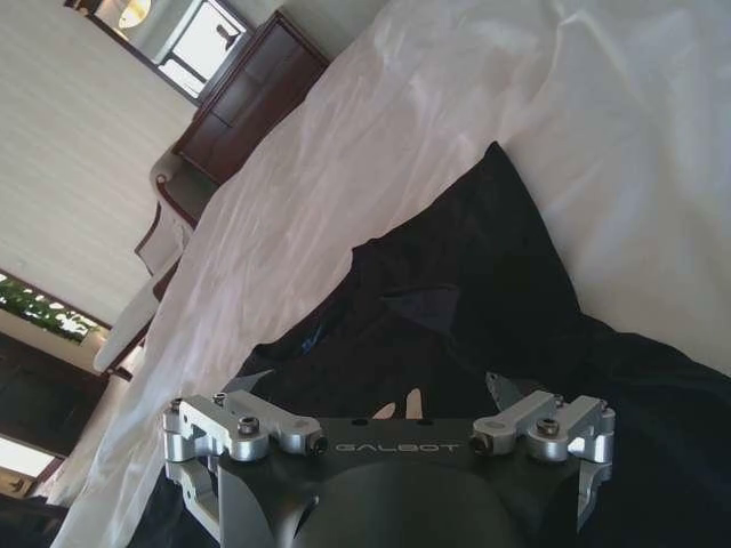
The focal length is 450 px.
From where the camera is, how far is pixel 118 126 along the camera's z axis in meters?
3.310

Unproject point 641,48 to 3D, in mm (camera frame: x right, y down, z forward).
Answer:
(203, -167, 322)

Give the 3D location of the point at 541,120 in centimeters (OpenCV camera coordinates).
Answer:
(14.6, -12.8, 36.0)

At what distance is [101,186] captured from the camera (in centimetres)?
354.0

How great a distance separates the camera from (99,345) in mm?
4949

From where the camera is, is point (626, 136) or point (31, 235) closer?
point (626, 136)

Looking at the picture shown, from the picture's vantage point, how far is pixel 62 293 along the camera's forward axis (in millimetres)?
4020

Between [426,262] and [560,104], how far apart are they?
0.166 meters

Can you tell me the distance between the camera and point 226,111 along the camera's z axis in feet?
9.516

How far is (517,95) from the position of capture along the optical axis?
413 millimetres

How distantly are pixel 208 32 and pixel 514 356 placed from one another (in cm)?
344.7

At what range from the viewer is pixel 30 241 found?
146.60 inches

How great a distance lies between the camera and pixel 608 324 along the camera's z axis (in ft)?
0.799

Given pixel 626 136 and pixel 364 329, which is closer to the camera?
pixel 626 136

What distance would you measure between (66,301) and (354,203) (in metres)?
4.406

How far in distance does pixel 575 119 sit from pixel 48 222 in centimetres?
430.7

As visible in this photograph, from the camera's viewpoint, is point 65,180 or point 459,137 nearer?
point 459,137

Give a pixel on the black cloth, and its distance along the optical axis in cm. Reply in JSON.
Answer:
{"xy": [481, 274], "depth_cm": 32.6}
